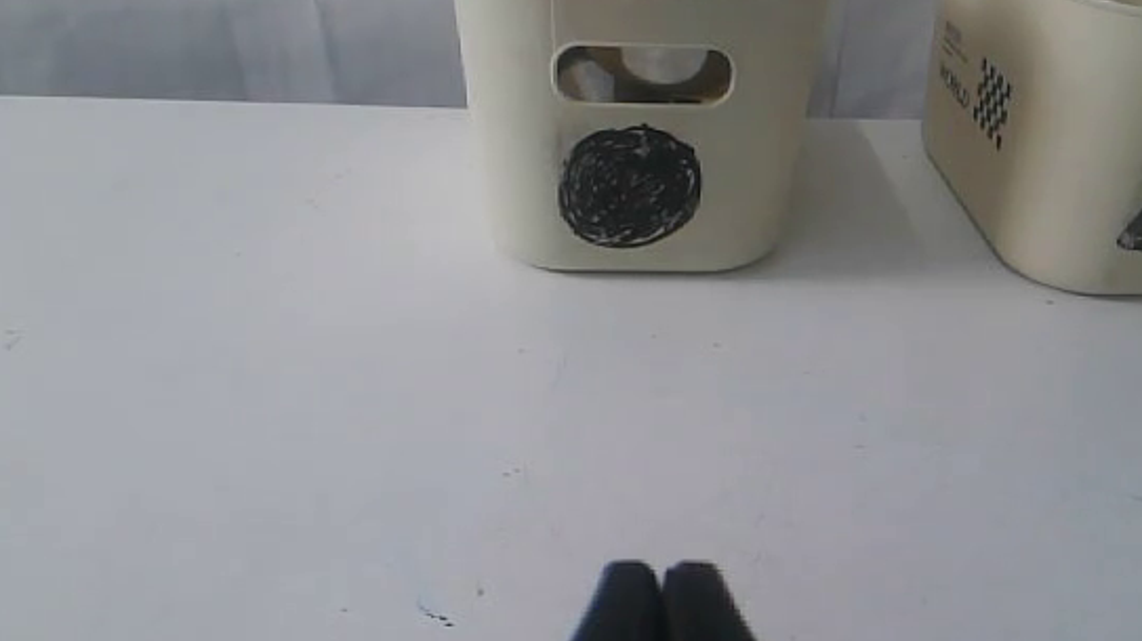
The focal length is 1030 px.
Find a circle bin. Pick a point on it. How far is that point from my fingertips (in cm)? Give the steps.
Where the fingertips would meet: pixel (660, 637), depth ≈ 12.0 cm
Circle bin: pixel (631, 135), depth ≈ 46.4 cm
Ahead = object depth - fingertip depth = 46.4 - 12.0 = 34.4 cm
Right of the fingertips ≈ -0.8 cm
Down from the fingertips ≈ -13.3 cm
Distance = √(ahead² + right² + down²) = √(34.4² + (-0.8)² + (-13.3)²) = 36.9 cm
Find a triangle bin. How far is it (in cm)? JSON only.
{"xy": [1115, 93], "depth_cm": 44.5}
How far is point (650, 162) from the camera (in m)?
0.473
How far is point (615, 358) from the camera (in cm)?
45.8
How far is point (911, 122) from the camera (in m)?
0.700
